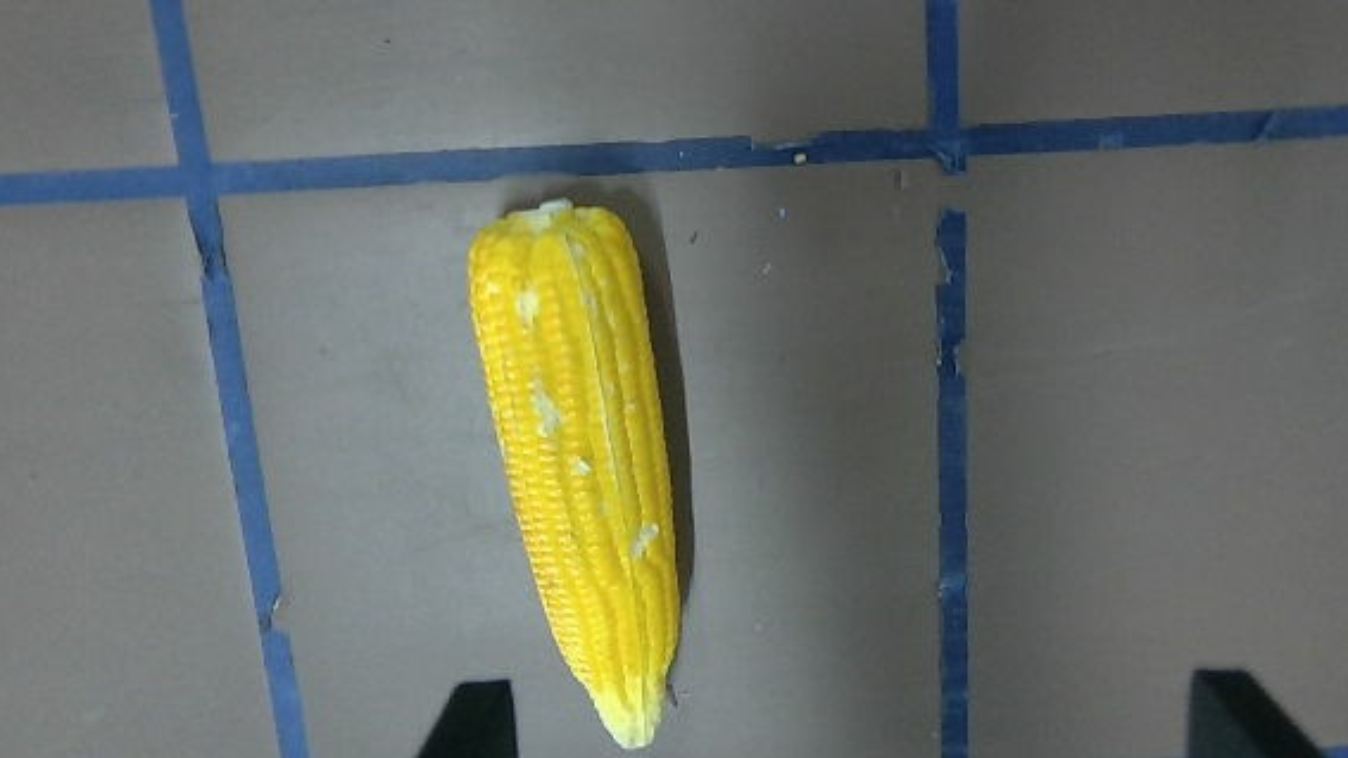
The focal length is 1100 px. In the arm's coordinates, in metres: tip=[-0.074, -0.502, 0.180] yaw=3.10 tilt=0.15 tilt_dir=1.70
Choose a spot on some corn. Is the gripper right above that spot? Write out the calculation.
Corn: pixel (557, 302)
Going straight down, the gripper lands at: (779, 322)
Offset right in the picture ≈ -0.065 m
Offset up in the picture ≈ 0.020 m
Picture right, in the arm's axes = (cos(yaw), sin(yaw)) = (cos(3.10), sin(3.10)) = (-0.999, 0.042)
Picture up, in the arm's axes = (-sin(yaw), cos(yaw)) = (-0.042, -0.999)
Move = offset right × picture right + offset up × picture up = -0.065 × (-0.999, 0.042) + 0.020 × (-0.042, -0.999) = (0.064, -0.023) m
New position = tip + move = (-0.074, -0.502) + (0.064, -0.023) = (-0.010, -0.525) m
Length of the move = √(0.064² + (-0.023)²) = 0.068 m
Lined up (within 0.02 m)? 0.068 ≥ 0.02, so no
